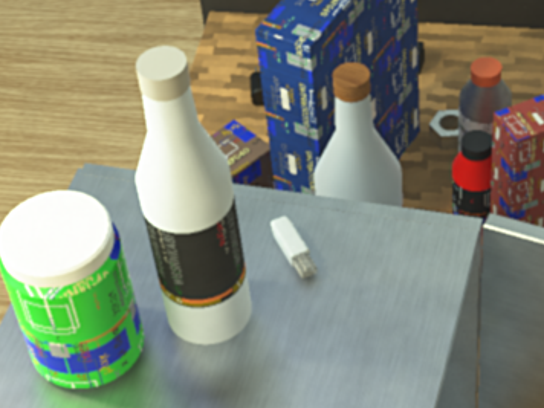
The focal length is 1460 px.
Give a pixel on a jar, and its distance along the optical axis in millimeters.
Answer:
(71,289), 913 millimeters

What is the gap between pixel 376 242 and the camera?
3.466 ft

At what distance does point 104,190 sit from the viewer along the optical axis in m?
1.118

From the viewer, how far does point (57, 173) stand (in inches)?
99.80

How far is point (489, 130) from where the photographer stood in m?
1.464

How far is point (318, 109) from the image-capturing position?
1323 mm

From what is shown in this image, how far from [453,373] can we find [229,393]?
0.276m

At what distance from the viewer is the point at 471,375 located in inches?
46.57

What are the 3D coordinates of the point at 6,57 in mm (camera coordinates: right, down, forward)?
(-501, -277, 2762)

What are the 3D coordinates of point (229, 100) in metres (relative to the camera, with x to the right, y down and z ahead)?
(-0.047, -0.115, 1.628)

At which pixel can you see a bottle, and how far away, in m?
(190,208), 0.907 m

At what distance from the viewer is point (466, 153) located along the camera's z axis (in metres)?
1.390

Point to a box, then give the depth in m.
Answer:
(336, 29), 1.300 m

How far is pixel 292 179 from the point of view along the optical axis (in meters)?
1.407
